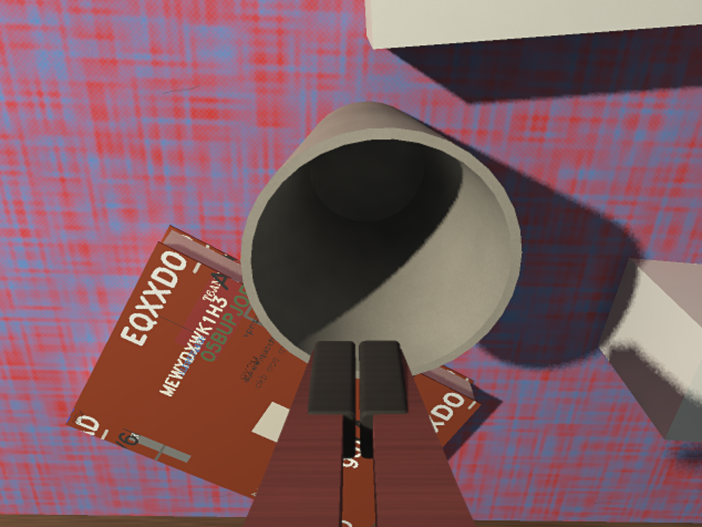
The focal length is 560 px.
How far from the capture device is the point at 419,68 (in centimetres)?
24.0

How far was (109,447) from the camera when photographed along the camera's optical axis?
0.333 m

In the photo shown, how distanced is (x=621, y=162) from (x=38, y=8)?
26.0cm

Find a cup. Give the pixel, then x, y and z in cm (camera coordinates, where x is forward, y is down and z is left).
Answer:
(381, 240), at (25.1, -1.0, -1.4)

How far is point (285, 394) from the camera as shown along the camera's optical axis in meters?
0.292

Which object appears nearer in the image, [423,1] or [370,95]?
[423,1]

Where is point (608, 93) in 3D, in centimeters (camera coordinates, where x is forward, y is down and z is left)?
(24.6, -7.4, -11.3)

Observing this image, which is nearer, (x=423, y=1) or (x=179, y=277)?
(x=423, y=1)

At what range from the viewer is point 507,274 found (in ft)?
0.556

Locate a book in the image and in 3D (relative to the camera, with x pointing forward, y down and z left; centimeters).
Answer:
(219,380), at (28.7, 6.0, 6.7)

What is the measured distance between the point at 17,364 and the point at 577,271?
30.1 cm

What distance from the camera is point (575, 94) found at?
0.246m

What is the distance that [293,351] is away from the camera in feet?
0.589

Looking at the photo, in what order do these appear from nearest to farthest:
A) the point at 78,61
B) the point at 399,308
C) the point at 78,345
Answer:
1. the point at 399,308
2. the point at 78,61
3. the point at 78,345

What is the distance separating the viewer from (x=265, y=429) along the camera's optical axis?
0.992ft

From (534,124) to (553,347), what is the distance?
124mm

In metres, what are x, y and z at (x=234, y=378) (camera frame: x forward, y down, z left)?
(0.287, 0.058, 0.060)

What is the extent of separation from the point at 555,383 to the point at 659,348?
7.5cm

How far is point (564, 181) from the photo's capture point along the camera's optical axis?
0.865 feet
